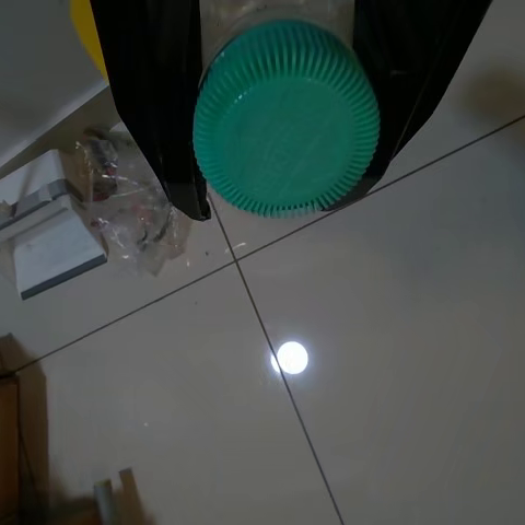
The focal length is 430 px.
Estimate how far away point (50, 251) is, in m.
0.807
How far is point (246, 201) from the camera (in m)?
0.074
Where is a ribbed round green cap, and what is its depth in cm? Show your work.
Location: (287, 115)
Edge pixels: (286, 21), (286, 214)
Size in pixels = 214 - 21 = 193 px
Actual size ≈ 3.0 cm
Depth = focal length · actual size / size in pixels = 430 · 3.0 / 193 = 6.7 cm
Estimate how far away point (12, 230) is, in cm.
78.4
